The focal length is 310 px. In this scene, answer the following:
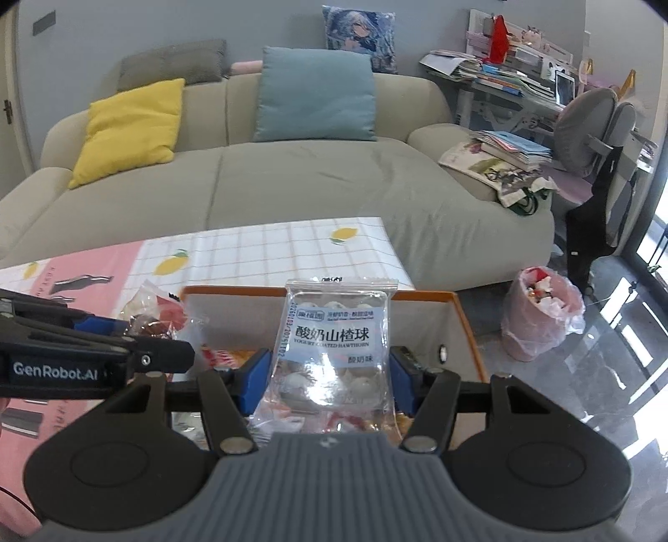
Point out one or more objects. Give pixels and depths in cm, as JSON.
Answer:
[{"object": "checked lemon tablecloth", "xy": [267, 250], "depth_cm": 56.0}, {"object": "beige sofa", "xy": [292, 184], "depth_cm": 75.4}, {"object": "box", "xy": [460, 319], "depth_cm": 29.6}]

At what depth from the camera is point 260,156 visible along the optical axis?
0.913 metres

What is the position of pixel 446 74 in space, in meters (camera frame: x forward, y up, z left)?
(1.059, 0.893, -0.502)

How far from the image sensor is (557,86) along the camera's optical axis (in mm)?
1057

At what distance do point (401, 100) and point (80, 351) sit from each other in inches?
55.16

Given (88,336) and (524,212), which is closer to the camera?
(88,336)

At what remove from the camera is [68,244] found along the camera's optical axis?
22.86 inches

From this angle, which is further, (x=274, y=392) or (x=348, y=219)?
(x=348, y=219)

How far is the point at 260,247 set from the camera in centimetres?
56.8

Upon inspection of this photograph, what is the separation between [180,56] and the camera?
946 millimetres

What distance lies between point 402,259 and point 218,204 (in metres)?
0.470

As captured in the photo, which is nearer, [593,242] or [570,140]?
[570,140]

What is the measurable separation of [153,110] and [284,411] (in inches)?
47.30

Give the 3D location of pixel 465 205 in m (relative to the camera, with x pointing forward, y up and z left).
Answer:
(0.770, 0.204, -0.363)

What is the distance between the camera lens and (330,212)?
0.684 metres

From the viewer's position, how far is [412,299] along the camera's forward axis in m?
0.321

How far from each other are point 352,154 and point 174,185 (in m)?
0.534

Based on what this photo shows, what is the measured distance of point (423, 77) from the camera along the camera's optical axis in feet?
4.132
